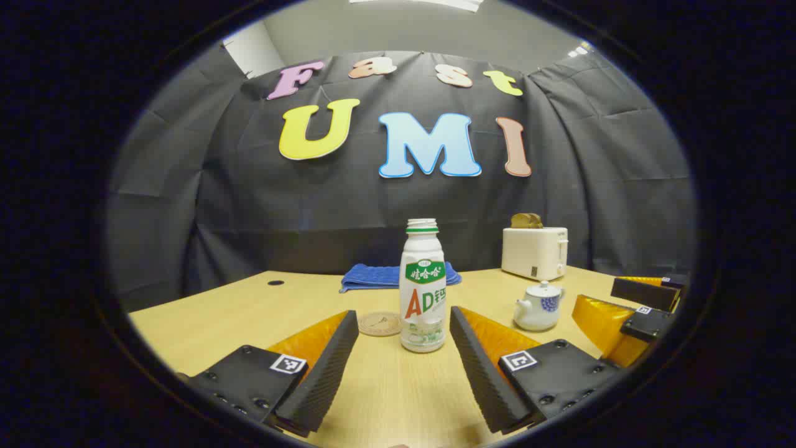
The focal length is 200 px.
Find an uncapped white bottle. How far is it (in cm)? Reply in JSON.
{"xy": [424, 288], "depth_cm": 22.6}
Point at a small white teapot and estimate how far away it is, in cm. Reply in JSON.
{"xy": [539, 307], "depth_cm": 22.2}
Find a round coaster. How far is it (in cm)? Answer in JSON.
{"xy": [380, 324], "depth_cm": 33.4}
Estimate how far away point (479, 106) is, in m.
0.674
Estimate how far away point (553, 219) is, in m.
0.683
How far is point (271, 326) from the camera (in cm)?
28.8
